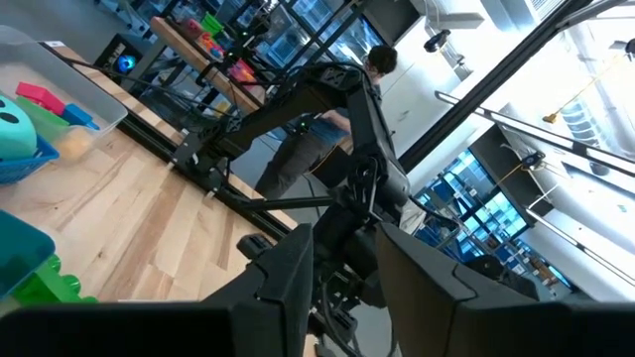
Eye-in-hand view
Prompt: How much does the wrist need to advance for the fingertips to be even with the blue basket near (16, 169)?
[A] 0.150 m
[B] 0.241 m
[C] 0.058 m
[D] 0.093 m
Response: [B] 0.241 m

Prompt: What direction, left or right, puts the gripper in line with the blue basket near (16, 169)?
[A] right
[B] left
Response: [B] left

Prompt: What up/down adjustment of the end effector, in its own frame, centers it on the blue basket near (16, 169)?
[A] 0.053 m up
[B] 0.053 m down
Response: [B] 0.053 m down

